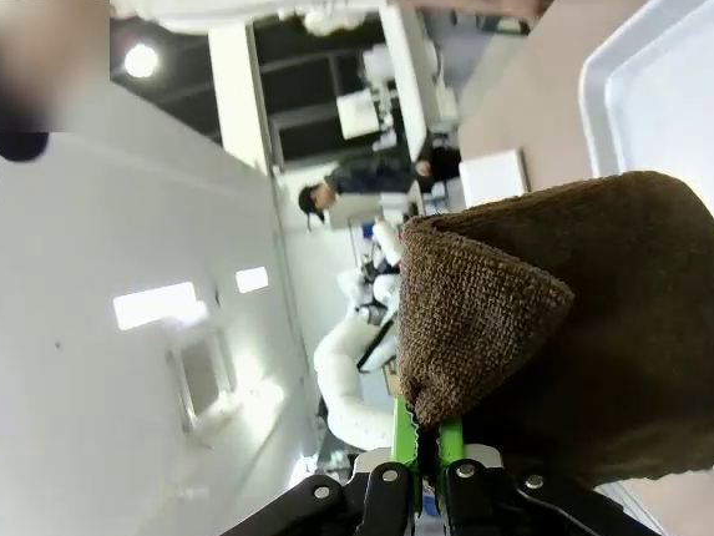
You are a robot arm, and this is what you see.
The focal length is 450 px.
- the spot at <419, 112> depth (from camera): 1.866 metres
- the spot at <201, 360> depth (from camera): 3.111 metres
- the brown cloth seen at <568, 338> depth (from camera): 0.119 metres
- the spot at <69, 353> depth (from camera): 1.819 metres
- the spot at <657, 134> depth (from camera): 0.325 metres
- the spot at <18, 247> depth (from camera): 1.606 metres
